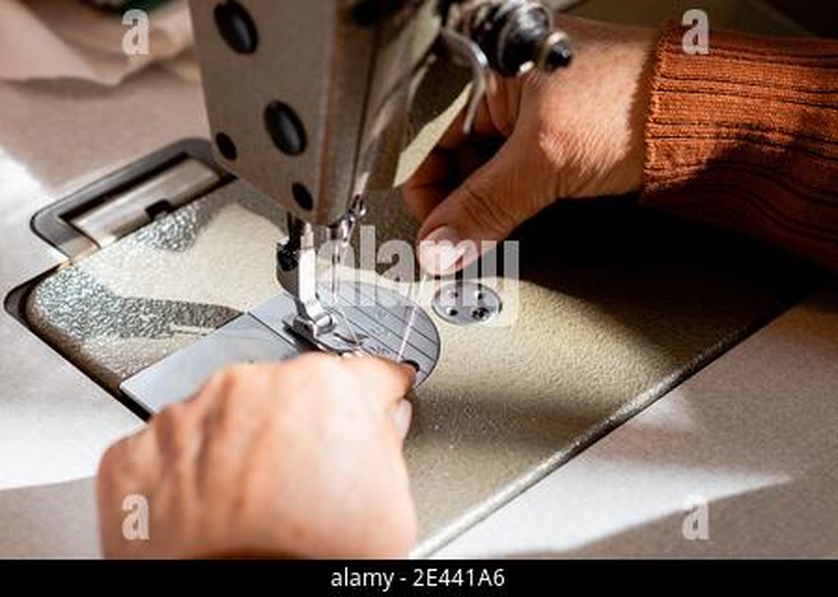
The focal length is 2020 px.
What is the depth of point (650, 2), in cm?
73.3
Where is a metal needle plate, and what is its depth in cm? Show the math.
Pixel: (280, 344)
Edges: (120, 388), (426, 314)
Span in pixels = √((426 - 120)² + (388 - 314)²) = 315 px
Real span ≈ 9.5 cm
Distance from the camera = focal length · real span / span in pixels = 2020 · 9.5 / 315 = 60.9 cm
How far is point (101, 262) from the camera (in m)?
0.637
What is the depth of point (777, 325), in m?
0.637
